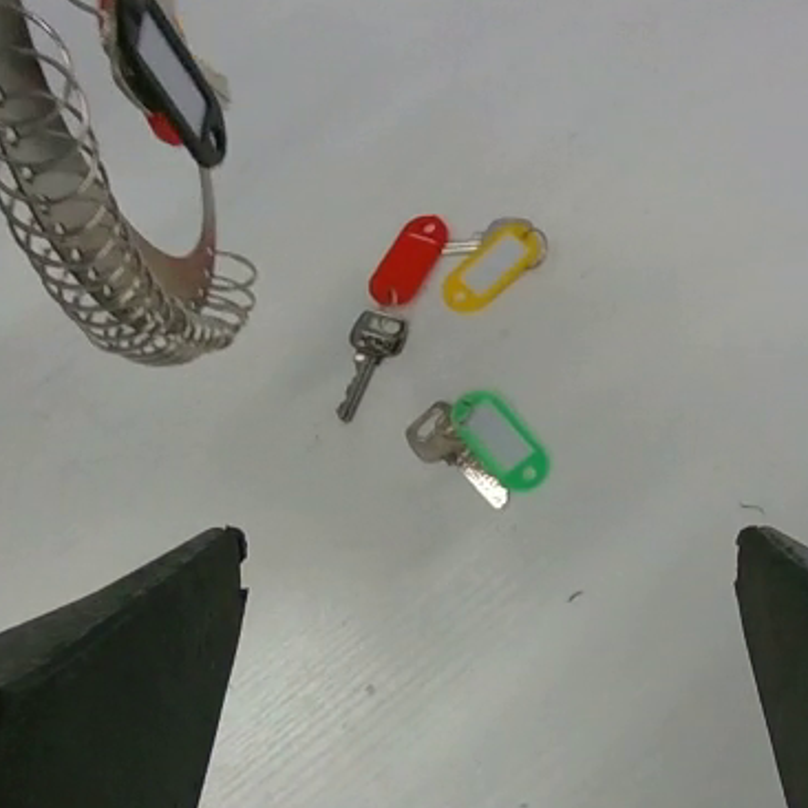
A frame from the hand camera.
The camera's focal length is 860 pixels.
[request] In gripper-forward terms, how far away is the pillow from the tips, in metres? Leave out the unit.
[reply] Can't see any pillow.
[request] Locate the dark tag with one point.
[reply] (166, 80)
